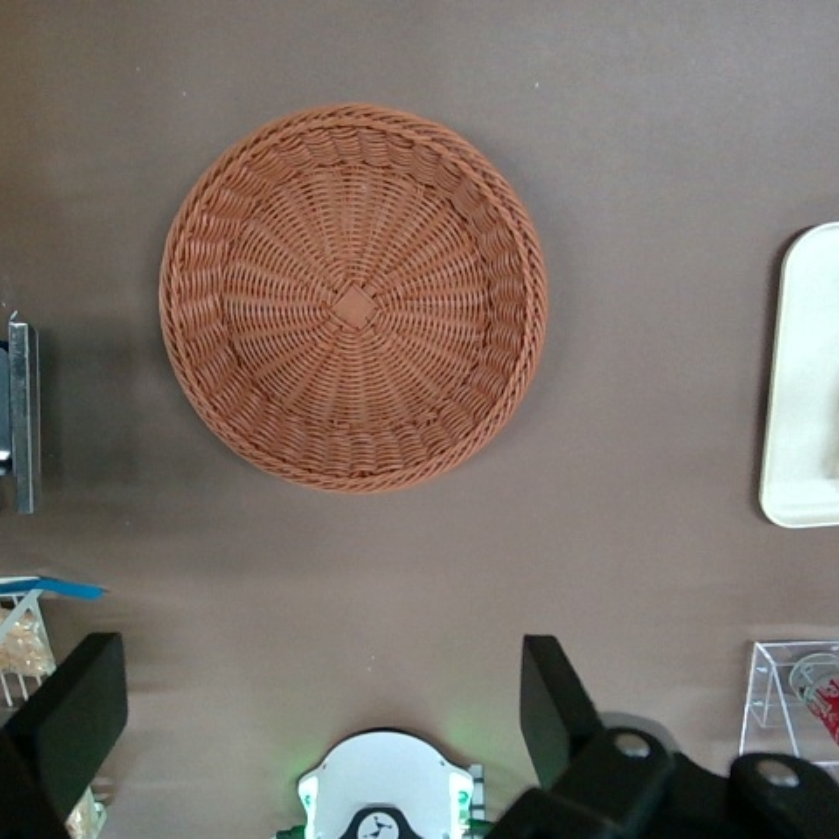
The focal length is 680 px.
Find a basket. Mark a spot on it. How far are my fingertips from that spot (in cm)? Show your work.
Where the fingertips would meet: pixel (328, 645), depth ≈ 16.3 cm
Basket: pixel (352, 271), depth ≈ 54.0 cm
Ahead = object depth − fingertip depth = 54.0 − 16.3 = 37.7 cm
Right of the fingertips ≈ -0.9 cm
Down from the fingertips ≈ -17.7 cm
Distance = √(ahead² + right² + down²) = √(37.7² + (-0.9)² + (-17.7)²) = 41.7 cm
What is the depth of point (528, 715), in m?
0.140
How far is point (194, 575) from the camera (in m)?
0.662
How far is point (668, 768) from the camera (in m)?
0.100
